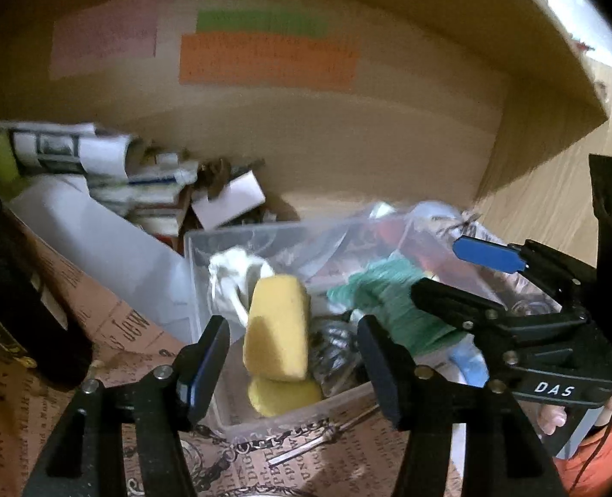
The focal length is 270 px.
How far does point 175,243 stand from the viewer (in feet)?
0.748

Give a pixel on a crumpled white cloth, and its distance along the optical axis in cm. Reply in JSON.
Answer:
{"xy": [235, 279], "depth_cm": 18.4}

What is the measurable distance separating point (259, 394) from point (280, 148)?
0.272 metres

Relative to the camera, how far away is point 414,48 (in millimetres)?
257

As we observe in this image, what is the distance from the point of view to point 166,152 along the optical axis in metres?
0.241

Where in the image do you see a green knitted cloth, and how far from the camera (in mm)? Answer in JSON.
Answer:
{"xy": [389, 302], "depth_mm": 172}

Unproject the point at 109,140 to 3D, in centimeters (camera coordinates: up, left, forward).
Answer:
(7.9, 14.0, 14.0)

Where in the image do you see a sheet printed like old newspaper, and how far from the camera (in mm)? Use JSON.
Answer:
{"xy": [91, 327], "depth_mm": 165}

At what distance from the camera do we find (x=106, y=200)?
0.537ft

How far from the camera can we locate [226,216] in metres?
0.263

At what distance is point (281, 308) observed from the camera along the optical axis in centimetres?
14.8

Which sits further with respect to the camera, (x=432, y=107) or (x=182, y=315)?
(x=432, y=107)

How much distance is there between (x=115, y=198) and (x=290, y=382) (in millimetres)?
188

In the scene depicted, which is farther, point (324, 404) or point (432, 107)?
point (432, 107)

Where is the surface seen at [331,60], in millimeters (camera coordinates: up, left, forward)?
(222, -32, 255)

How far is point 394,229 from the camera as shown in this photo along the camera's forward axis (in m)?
0.305

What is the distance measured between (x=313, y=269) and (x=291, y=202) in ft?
0.360

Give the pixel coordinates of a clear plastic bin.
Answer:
[294,418]

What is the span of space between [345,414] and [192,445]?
0.120 m

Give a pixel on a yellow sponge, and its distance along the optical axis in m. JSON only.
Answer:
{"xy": [277, 327], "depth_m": 0.139}

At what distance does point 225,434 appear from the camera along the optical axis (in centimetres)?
9.8

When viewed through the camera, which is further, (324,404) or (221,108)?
(221,108)
